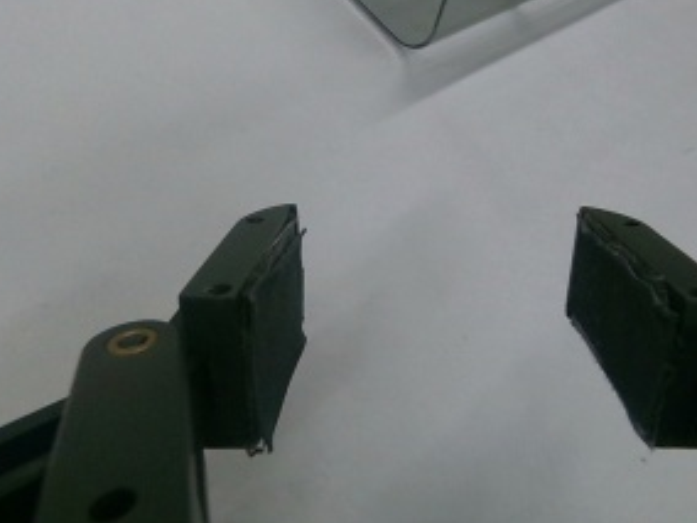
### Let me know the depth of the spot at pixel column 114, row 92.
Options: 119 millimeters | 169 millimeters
169 millimeters

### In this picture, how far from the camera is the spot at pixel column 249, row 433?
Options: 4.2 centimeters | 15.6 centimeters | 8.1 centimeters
8.1 centimeters

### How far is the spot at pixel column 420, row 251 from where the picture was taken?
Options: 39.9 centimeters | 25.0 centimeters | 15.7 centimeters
15.7 centimeters

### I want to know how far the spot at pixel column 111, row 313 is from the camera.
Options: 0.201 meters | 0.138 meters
0.138 meters

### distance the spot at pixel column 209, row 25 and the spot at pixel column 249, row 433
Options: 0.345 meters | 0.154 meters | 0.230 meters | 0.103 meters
0.154 meters

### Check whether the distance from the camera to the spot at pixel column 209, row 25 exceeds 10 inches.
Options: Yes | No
No

